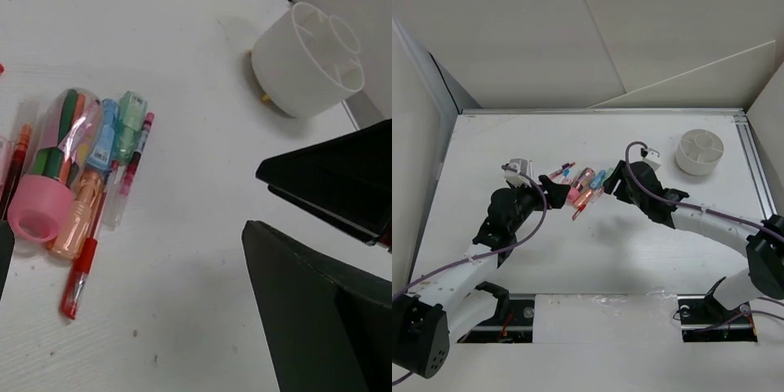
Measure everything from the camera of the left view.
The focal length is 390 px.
how far is the pale blue corrector at (106,141) off the gripper centerline, left or right? Answer in a sentence. Seen from the wrist camera, the pale blue corrector at (106,141) is offset from the fingertips by 2.6 cm to the left.
Along the gripper's pointing direction, would the pink cap at (51,180) lie beyond a 5 cm advance? (Y/N) Y
you're the gripper. is the red pen at (81,275) less than 7 cm from your fingertips? (Y/N) N
Looking down the gripper's axis, how far ahead of the tips is the orange translucent highlighter at (81,215)? Answer in a sentence. Along the tool axis, the orange translucent highlighter at (81,215) sits beyond the tool tip by 10.0 cm.
